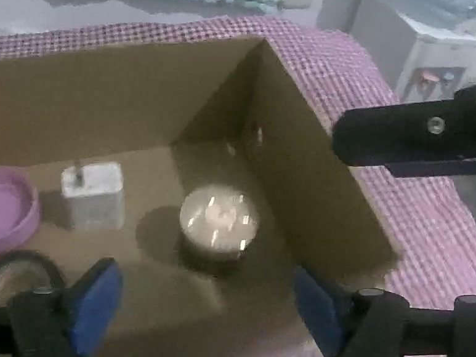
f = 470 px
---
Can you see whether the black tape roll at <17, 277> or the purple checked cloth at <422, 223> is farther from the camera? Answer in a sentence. Comparing the black tape roll at <17, 277> with the purple checked cloth at <422, 223>, the object at greater depth is the purple checked cloth.
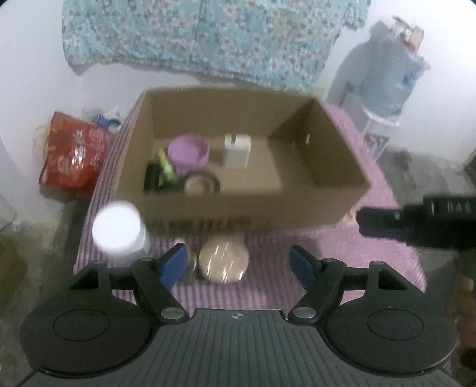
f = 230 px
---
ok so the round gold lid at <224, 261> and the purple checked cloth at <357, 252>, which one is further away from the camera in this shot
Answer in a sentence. Of the round gold lid at <224, 261> and the purple checked cloth at <357, 252>, the one with the larger depth is the purple checked cloth.
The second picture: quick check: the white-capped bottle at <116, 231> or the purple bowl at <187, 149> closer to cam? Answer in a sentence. Between the white-capped bottle at <116, 231> and the purple bowl at <187, 149>, the one more in the foreground is the white-capped bottle.
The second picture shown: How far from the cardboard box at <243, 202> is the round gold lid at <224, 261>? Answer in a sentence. Going straight from the round gold lid at <224, 261> to the cardboard box at <243, 202> covers 6.9 cm.
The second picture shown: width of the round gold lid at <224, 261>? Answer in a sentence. A grasp on the round gold lid at <224, 261> requires a jaw opening of about 5.8 cm.
